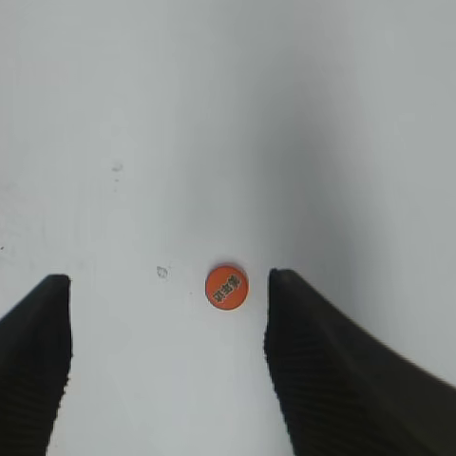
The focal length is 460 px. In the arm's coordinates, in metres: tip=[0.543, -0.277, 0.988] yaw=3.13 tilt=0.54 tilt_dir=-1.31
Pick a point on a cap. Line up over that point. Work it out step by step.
Cap: pixel (226, 288)
Where the gripper would land: (210, 273)
Error right in the picture ≈ 0.010 m
Error up in the picture ≈ -0.010 m
Picture right, in the arm's axes = (cos(yaw), sin(yaw)) = (cos(3.13), sin(3.13)) = (-1.000, 0.012)
Picture up, in the arm's axes = (-sin(yaw), cos(yaw)) = (-0.012, -1.000)
Move = error right × picture right + error up × picture up = 0.010 × (-1.000, 0.012) + (-0.010) × (-0.012, -1.000) = (-0.010, 0.010) m
New position = tip + move = (0.543, -0.277) + (-0.010, 0.010) = (0.533, -0.267) m
Length of the move = √((-0.010)² + 0.010²) = 0.014 m
Lined up to begin with (within 0.02 m)? 0.014 < 0.02, so yes
